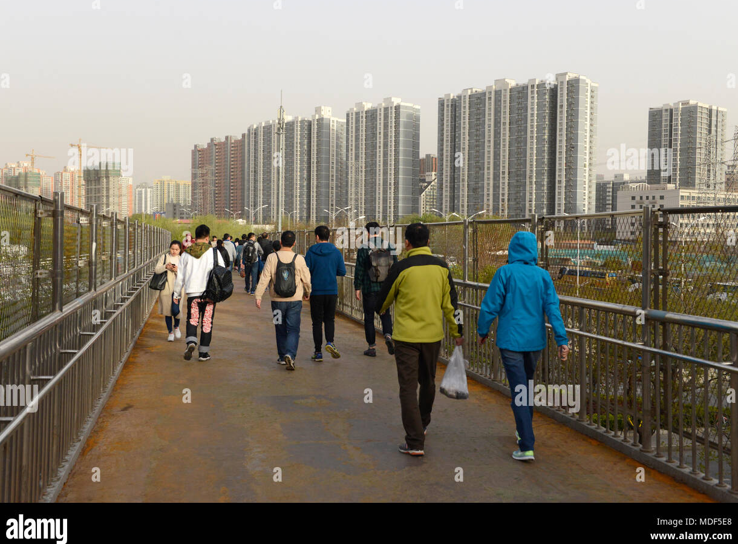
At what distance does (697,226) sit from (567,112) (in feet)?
255

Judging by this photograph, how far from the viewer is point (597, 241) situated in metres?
6.72

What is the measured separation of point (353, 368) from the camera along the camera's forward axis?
9.88 meters

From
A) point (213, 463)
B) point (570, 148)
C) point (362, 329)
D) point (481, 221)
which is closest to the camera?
point (213, 463)

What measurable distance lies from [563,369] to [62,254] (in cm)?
468

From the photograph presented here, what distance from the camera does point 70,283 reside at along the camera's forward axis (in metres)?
6.05

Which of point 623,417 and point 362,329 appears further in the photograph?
point 362,329

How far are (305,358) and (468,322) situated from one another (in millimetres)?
2589

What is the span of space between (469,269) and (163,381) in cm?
418

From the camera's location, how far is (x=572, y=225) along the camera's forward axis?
7.06 meters

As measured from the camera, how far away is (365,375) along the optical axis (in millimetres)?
9338

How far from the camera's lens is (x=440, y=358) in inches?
405

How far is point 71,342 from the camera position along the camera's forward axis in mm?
5903

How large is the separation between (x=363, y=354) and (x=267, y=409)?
387 cm

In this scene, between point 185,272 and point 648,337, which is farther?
point 185,272

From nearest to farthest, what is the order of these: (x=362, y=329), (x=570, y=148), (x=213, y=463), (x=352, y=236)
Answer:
(x=213, y=463), (x=362, y=329), (x=352, y=236), (x=570, y=148)

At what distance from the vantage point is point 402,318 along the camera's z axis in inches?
236

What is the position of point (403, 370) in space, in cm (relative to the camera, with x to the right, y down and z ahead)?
(28, 80, 593)

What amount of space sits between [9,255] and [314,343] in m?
7.96

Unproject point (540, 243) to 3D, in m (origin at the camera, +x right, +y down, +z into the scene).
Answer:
(1.80, -0.30, 7.70)

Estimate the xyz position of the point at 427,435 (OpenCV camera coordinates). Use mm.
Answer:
(511, 1434, 6428)

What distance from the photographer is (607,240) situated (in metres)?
6.55

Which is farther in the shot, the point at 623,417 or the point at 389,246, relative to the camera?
the point at 389,246
